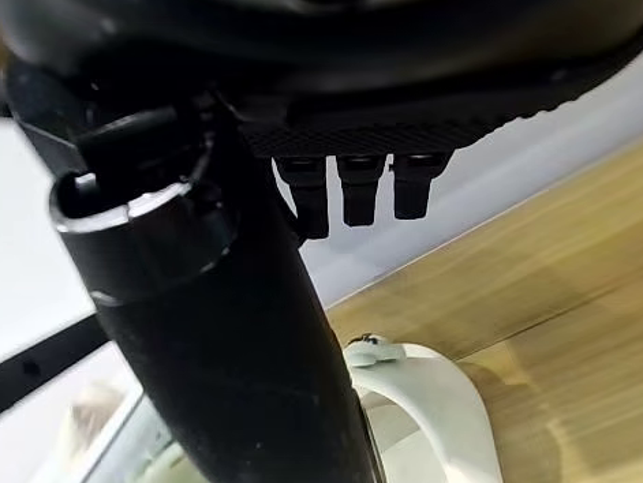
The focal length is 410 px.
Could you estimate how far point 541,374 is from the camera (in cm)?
24.5

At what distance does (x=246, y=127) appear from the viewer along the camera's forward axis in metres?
0.061

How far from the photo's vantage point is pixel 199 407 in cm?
6.5

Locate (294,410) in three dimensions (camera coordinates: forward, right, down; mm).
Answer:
(69, -5, 29)

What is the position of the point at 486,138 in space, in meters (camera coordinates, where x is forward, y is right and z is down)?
(0.284, 0.108, -0.068)

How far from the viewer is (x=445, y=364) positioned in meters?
0.228

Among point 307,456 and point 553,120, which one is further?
point 553,120

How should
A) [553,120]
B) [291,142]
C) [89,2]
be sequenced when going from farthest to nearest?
[553,120]
[291,142]
[89,2]

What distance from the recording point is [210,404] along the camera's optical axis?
6.5 cm

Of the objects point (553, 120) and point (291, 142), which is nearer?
point (291, 142)

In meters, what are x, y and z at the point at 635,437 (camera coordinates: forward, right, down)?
(0.176, 0.133, 0.083)

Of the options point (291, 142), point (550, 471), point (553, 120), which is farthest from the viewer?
point (553, 120)

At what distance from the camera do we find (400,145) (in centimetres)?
7.4

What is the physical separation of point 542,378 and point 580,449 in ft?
0.191

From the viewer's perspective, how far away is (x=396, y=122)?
2.52 inches

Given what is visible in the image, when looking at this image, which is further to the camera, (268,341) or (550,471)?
(550,471)

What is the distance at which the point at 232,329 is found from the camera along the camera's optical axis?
60 millimetres

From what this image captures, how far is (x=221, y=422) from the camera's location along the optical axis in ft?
0.219

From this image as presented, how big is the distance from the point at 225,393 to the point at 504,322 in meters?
0.235

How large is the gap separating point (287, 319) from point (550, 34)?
5.0 cm

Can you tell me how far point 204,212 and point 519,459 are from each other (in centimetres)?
21.2

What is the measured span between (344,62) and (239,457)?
0.066 metres

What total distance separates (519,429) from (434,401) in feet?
0.182
